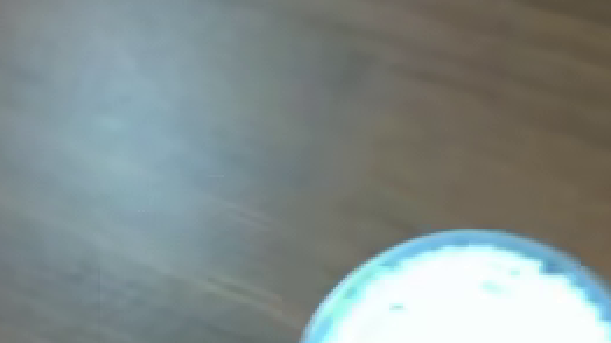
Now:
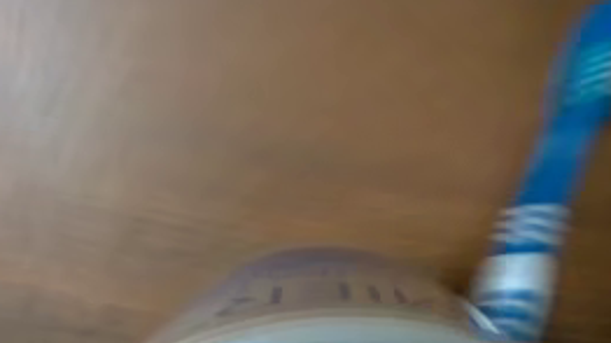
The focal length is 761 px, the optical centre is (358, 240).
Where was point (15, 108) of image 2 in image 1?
[279, 179]
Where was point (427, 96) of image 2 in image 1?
[580, 227]
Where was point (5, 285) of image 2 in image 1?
[238, 304]
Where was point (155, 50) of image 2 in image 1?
[387, 157]
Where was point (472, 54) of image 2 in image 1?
out of view
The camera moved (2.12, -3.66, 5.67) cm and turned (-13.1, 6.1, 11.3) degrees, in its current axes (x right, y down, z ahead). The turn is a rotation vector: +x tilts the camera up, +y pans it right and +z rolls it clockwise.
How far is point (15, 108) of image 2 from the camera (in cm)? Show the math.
Same point in image 1: (279, 179)
Lens distortion: small
Corrected for the turn = (279, 179) rotated by (13.1, -6.1, -11.3) degrees = (162, 22)
Shift in x = 162 - 15 = 147 px
Pixels from centre = 162 - 358 = -196 px
Depth = (focal length * move right - pixels from centre * move ahead) / shift = (761 * 2.12 - (-196) * 5.67) / 147 = (1613.32 - (-1111.32)) / 147 = 2724.64 / 147 = 18.5 cm
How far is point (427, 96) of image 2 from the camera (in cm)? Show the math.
Same point in image 1: (580, 227)
Lens distortion: small
Corrected for the turn = (580, 227) rotated by (13.1, -6.1, -11.3) degrees = (477, 16)
Shift in y = 16 - 96 = -80 px
Pixels from centre = 16 - 240 = -224 px
Depth = (focal length * move down - pixels from centre * move ahead) / shift = (761 * (-3.66) - (-224) * 5.67) / (-80) = (-2785.26 - (-1270.08)) / (-80) = -1515.18 / (-80) = 18.9 cm
